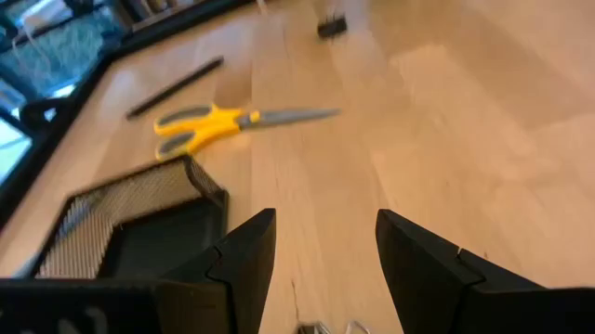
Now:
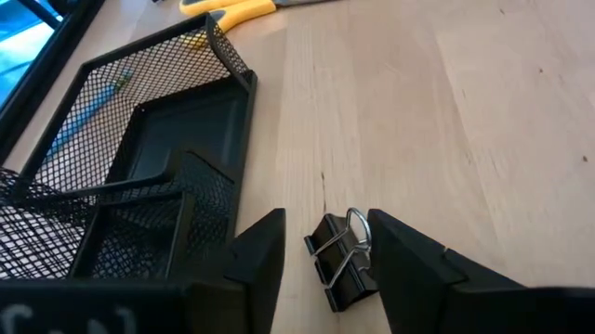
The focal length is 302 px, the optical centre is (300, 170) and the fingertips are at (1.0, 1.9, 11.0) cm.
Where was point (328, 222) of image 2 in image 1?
[301, 330]
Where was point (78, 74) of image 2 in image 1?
[63, 205]
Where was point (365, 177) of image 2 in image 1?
[329, 283]
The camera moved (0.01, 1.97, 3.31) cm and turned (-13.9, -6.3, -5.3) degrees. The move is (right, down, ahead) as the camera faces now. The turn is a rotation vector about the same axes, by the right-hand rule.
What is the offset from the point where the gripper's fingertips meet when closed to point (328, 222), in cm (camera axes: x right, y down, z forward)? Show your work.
Match in image 1: (301, 330)
Lens distortion: small, but there's too little parallax to triangulate reliably
Depth ≈ 13.1 cm
Right of the camera = (x - centre x) * depth / focal length = (328 - 300) * 13.1 / 302 = 1.2 cm
Down from the camera = (y - centre y) * depth / focal length = (222 - 170) * 13.1 / 302 = 2.3 cm
Offset = (right, down, depth) - fingertips = (1.2, 2.3, 13.1) - (1.0, 1.9, 11.0) = (0.2, 0.4, 2.1) cm
Would the fingertips close on that exact spot? no
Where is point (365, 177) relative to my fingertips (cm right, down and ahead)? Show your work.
Match in image 1: (329, 283)
Lens distortion: small
Without the rotation = (329, 283) rotated by (13.9, 6.3, 5.3) degrees = (354, 210)
Parallax in y = 210 - 177 = 33 px
Pixels from centre = 210 - 170 = 40 px
Depth = (focal length * move down - pixels from centre * move ahead) / parallax = (302 * 1.97 - 40 * 3.31) / 33 = (594.94 - 132.4) / 33 = 462.54 / 33 = 14.0 cm
Right of the camera = (x - centre x) * depth / focal length = (365 - 300) * 14.0 / 302 = 3.0 cm
Down from the camera = (y - centre y) * depth / focal length = (177 - 170) * 14.0 / 302 = 0.3 cm
Offset = (right, down, depth) - fingertips = (3.0, 0.3, 14.0) - (1.0, 1.9, 11.0) = (2.0, -1.6, 3.0) cm
Would the fingertips close on that exact spot? no
